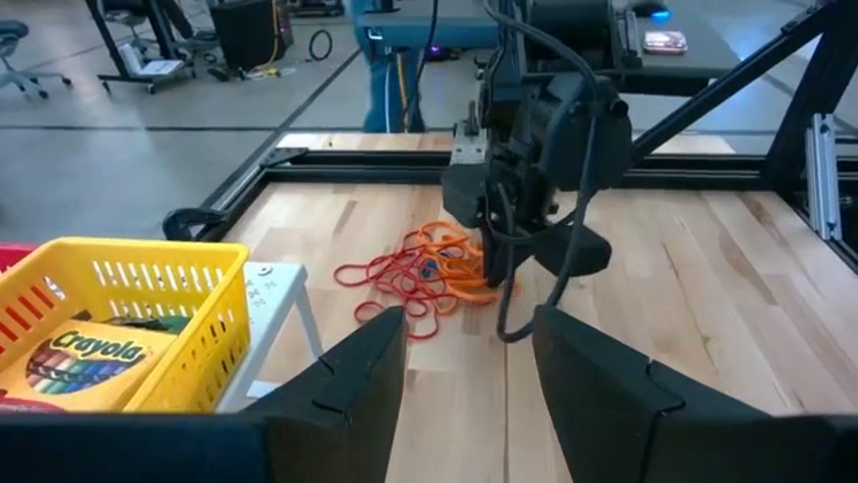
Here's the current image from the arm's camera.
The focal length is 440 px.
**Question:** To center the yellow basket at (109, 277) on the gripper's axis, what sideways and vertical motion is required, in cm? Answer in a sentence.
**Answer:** To center the yellow basket at (109, 277) on the tool axis, the gripper moves 18.1 cm to the left and 3.7 cm down.

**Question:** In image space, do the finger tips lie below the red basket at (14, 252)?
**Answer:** Yes.

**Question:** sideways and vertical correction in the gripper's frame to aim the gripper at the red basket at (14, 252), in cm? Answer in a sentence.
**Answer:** To center the red basket at (14, 252) on the tool axis, the gripper moves 22.7 cm to the left and 2.4 cm down.

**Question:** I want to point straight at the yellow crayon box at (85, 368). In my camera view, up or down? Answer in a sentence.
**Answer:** For the fingers to point right at the yellow crayon box, the wrist-cam view says move down.

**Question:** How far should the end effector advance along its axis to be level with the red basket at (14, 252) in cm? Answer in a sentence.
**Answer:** In the pointing direction, the distance still to close between the jaws and the red basket at (14, 252) is 11.1 cm.

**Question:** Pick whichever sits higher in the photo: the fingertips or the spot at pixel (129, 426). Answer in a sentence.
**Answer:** The fingertips are higher in the photo.

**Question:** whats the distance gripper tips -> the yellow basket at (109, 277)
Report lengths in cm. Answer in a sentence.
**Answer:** The distance separating the yellow basket at (109, 277) from the fingertips is 21.5 cm.

